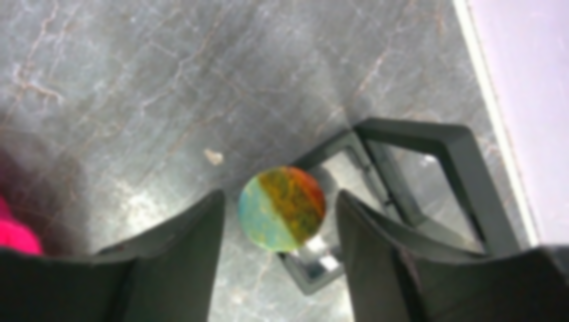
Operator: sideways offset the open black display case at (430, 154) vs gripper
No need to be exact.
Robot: 5cm right
